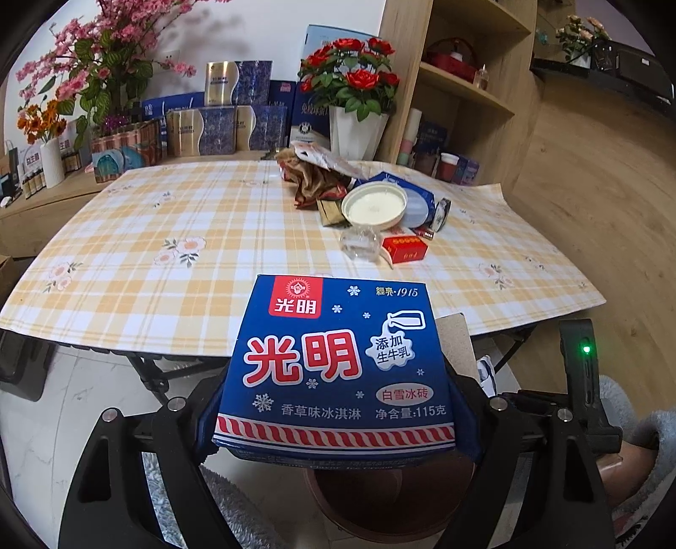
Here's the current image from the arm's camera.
The estimated depth of the point at (387, 170) from the camera is 69.4 centimetres.
Comparing how far the point at (514, 233) and the blue cardboard ice-cream box located at (338, 368) are from the camera, the farther is the point at (514, 233).
In camera coordinates, the point at (427, 181) has a depth of 70.8 centimetres.
The straight-line distance between the point at (427, 181) and the blue cardboard ice-cream box located at (338, 368) is 74.3 centimetres.
Between the point at (314, 418) and the point at (417, 179), the one more in the foreground is the point at (314, 418).
Relative to the camera, the point at (334, 212) sits at a depth of 36.2 centimetres.
